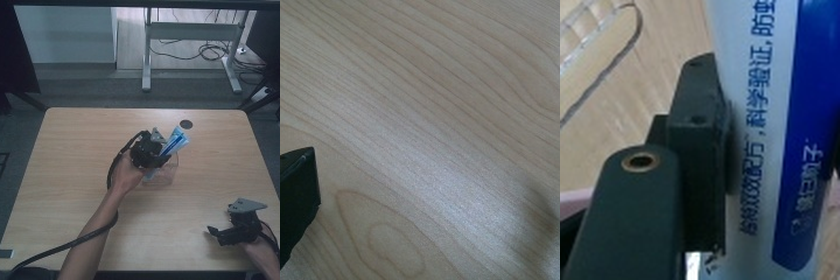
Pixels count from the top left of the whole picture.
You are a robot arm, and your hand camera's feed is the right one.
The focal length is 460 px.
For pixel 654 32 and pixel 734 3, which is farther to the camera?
pixel 654 32

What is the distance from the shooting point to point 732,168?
0.300 ft

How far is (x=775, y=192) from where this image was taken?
0.089 meters

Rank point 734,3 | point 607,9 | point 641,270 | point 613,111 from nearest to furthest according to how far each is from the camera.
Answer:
1. point 641,270
2. point 734,3
3. point 613,111
4. point 607,9

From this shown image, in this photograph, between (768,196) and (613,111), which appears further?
(613,111)

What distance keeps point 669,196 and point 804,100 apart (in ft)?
0.102

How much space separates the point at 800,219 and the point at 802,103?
0.080 feet

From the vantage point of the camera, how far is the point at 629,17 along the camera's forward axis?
252mm

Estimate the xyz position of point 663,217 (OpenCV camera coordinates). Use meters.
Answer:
(-0.005, 0.011, 0.066)

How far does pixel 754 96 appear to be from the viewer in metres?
0.084

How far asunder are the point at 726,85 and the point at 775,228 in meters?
0.030

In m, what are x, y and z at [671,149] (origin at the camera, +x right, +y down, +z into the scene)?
(-0.005, 0.002, 0.081)

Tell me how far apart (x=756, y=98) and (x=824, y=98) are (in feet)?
0.041

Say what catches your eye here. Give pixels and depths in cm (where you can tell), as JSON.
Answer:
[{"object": "toothpaste tube", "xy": [798, 5], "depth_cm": 7.4}, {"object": "clear plastic organiser", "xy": [563, 45]}]

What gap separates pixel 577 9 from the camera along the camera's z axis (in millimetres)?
259

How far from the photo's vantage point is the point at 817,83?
0.081m

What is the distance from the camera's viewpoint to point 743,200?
9.2 centimetres

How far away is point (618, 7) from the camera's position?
255 millimetres
